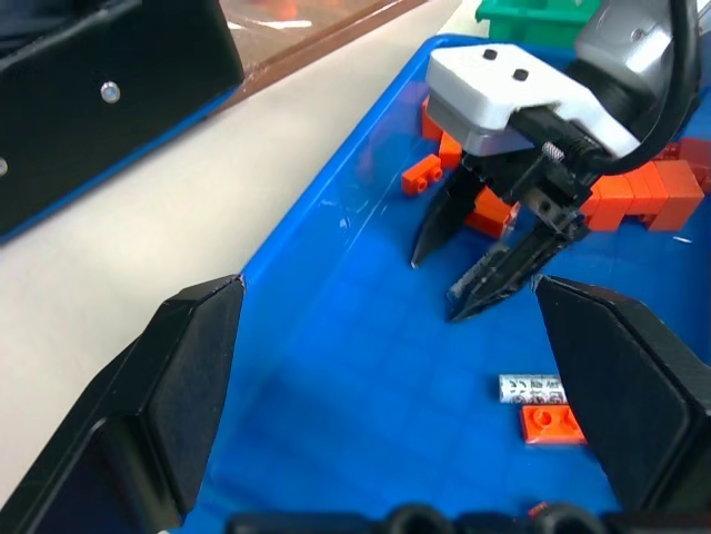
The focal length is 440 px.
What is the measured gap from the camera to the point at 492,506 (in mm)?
180

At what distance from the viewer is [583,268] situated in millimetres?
244

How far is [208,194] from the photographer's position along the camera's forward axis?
321mm

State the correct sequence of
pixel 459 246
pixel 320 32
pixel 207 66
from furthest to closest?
pixel 320 32
pixel 207 66
pixel 459 246

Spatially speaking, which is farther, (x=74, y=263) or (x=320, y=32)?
(x=320, y=32)

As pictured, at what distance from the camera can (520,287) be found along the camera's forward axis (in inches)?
8.53

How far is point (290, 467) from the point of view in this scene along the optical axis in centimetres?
19.8

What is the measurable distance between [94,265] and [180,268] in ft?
0.202

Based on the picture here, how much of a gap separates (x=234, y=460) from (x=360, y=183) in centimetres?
16.3

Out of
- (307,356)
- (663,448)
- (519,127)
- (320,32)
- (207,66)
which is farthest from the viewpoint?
(320,32)

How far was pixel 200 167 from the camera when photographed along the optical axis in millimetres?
340

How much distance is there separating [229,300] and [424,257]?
18.0 cm

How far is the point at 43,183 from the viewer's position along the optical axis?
0.292 metres

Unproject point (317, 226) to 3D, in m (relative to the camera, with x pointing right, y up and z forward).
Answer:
(-0.020, 0.023, 0.232)

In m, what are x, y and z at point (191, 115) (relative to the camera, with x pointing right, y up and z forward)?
(-0.129, 0.121, 0.342)

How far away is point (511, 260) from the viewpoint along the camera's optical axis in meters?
0.212

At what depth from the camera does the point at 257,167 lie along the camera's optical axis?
334mm

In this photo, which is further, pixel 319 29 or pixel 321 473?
pixel 319 29

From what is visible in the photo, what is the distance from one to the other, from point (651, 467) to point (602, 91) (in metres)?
0.165

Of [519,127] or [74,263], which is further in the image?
[74,263]

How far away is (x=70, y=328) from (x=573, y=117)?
0.284 metres

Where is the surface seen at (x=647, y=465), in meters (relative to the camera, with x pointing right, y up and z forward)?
(0.043, -0.029, 0.064)

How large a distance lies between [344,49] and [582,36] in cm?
29.5
